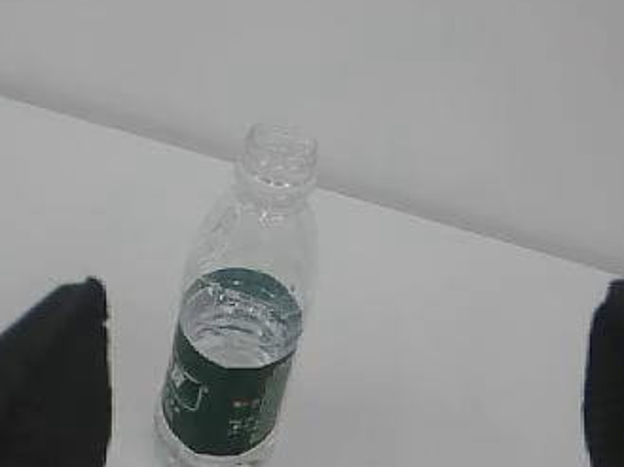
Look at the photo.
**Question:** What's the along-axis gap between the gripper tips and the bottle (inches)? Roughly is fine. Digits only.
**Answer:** 9

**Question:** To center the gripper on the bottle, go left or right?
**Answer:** left

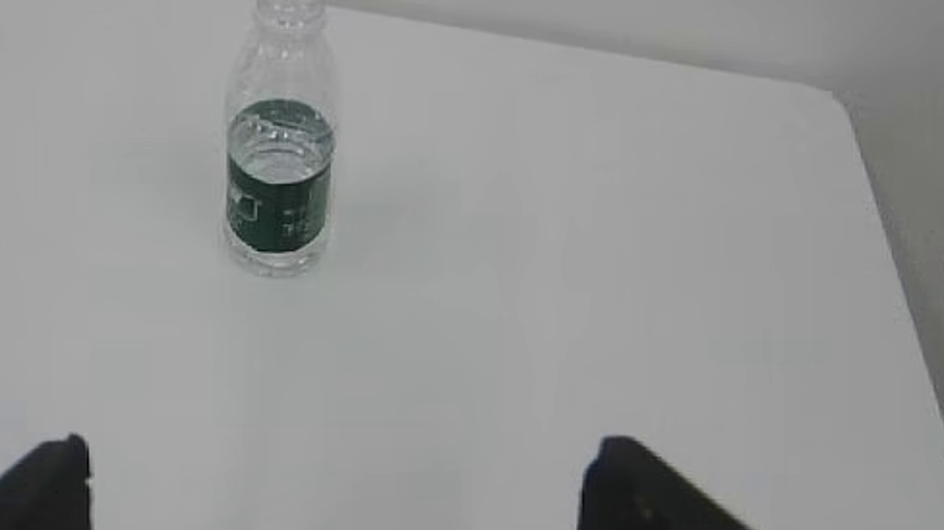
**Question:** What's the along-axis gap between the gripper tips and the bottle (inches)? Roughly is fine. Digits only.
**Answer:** 13

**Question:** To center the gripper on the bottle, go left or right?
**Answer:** left

